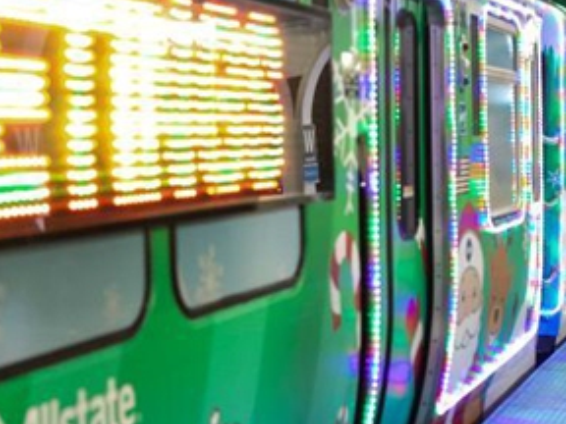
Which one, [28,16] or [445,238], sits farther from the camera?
[445,238]

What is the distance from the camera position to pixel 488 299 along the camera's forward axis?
5558 millimetres

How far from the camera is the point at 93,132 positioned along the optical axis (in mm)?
2229

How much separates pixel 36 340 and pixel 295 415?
1.39m

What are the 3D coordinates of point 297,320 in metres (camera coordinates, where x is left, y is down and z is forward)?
(-0.04, 0.29, 3.27)

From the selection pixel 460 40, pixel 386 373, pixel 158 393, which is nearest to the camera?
pixel 158 393

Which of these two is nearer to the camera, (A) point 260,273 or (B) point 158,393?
(B) point 158,393

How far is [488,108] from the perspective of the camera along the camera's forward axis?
18.1ft

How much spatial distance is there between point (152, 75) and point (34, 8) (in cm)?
46

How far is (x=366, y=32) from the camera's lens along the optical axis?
3.79 meters

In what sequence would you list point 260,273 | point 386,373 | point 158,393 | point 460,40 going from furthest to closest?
1. point 460,40
2. point 386,373
3. point 260,273
4. point 158,393

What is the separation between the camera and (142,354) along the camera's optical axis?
243 cm

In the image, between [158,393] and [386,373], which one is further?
[386,373]

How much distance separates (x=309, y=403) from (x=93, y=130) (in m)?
1.43

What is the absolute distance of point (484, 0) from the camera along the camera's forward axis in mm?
5538

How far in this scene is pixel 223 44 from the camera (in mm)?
2784

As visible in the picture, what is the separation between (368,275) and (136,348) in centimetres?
149

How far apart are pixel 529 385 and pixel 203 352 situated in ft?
14.7

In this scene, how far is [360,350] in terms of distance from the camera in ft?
12.4

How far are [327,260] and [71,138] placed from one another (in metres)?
1.43

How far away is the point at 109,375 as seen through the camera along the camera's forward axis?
230cm

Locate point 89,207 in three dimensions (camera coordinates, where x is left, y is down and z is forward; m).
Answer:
(0.35, -0.01, 2.21)

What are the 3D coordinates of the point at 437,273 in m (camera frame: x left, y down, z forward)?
(-0.60, 0.24, 4.75)
